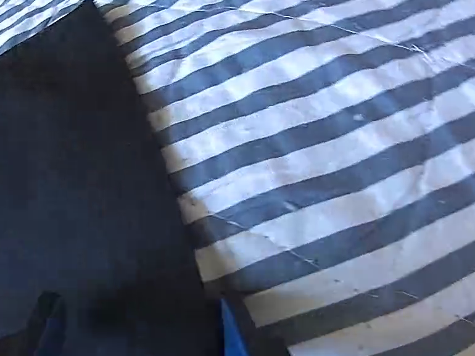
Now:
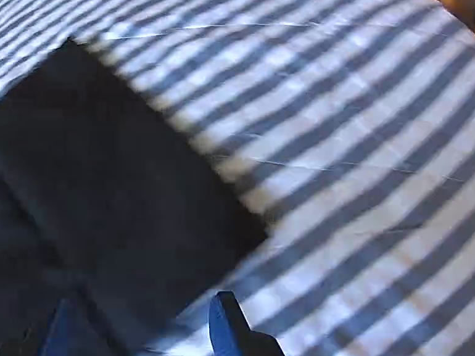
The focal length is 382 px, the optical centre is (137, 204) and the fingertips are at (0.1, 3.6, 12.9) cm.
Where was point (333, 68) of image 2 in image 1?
[431, 126]
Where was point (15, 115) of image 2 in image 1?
out of view
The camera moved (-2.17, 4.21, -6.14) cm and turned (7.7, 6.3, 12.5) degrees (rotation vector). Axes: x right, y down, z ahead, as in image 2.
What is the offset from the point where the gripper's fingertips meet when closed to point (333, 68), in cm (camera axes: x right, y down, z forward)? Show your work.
Match in image 1: (431, 126)
Lens distortion: significant, but it mostly cancels in the depth
Without the rotation = (431, 126) rotated by (-7.7, -6.3, -12.5) degrees = (347, 130)
Disparity in y = 130 - 68 = 62 px
Pixels from centre = 130 - 204 = -74 px
Depth = (focal length * move down - pixels from centre * move ahead) / disparity = (382 * 4.21 - (-74) * (-6.14)) / 62 = (1608.22 - 454.36) / 62 = 1153.86 / 62 = 18.6 cm
Right of the camera ≈ 11.1 cm
Down from the camera ≈ -7.8 cm
From the fingertips = (right, down, depth) - fingertips = (11.1, -7.8, 18.6) - (0.1, 3.6, 12.9) = (11.0, -11.4, 5.7) cm
Would the fingertips close on that exact spot? no
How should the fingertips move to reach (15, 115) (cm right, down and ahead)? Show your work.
Match in image 1: out of view, so can't triangulate
Depth by eye ≈ 24.8 cm
Right of the camera ≈ -8.4 cm
Down from the camera ≈ -6.1 cm
From the fingertips = (right, down, depth) - fingertips = (-8.4, -6.1, 24.8) - (0.1, 3.6, 12.9) = (-8.5, -9.7, 11.9) cm
Would the fingertips close on that exact spot? no
